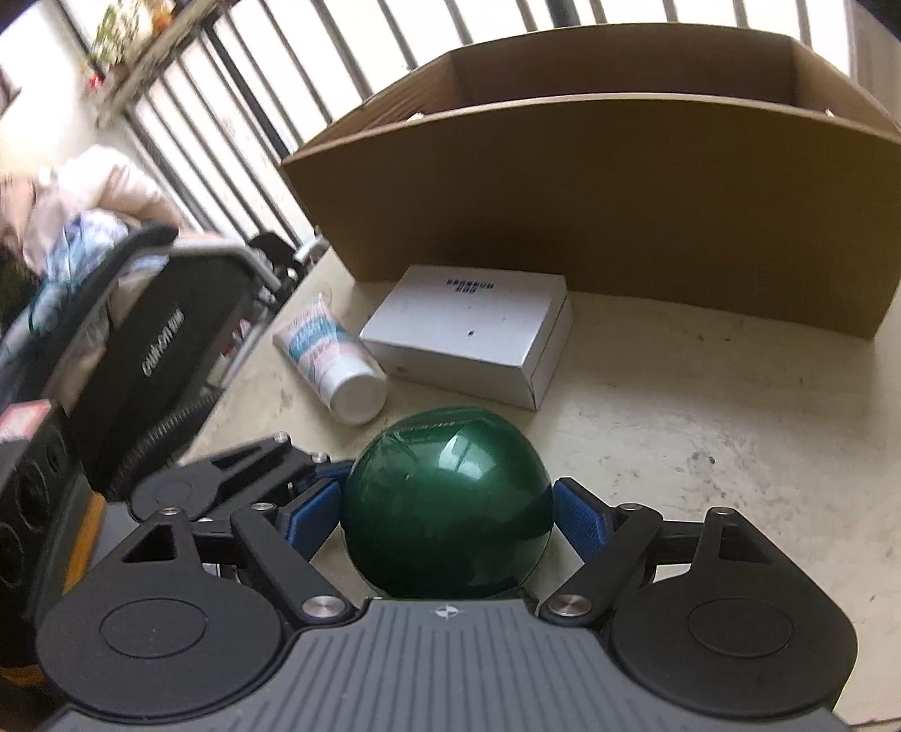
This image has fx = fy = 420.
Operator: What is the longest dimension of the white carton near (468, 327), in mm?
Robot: 101 mm, roughly.
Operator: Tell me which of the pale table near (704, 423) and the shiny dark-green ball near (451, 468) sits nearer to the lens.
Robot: The shiny dark-green ball, it seems.
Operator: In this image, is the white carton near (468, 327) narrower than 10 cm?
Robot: yes
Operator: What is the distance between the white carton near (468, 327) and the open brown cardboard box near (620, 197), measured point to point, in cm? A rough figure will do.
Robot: Close to 10 cm.
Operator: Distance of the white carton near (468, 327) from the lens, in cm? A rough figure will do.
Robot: 20 cm or so.
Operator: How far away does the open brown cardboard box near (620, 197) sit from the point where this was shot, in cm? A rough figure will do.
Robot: I'd estimate 17 cm.
